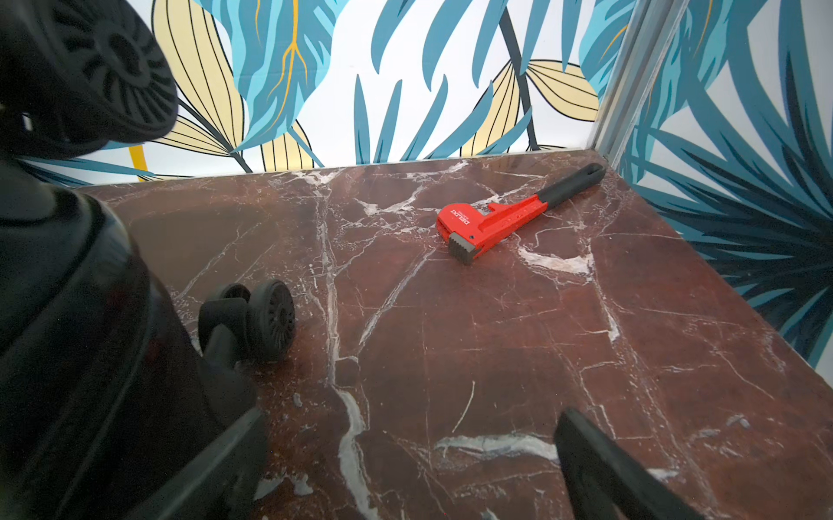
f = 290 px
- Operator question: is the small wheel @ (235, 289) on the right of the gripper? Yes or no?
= no
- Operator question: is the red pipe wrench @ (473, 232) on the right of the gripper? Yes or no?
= yes
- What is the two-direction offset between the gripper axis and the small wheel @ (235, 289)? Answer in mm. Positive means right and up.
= (-128, -27)
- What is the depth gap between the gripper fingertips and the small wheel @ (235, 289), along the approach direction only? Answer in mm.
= 117
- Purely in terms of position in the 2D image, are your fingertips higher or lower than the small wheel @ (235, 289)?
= lower
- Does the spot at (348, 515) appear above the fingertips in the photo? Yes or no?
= no
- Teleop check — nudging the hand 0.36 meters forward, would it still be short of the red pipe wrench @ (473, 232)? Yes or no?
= no
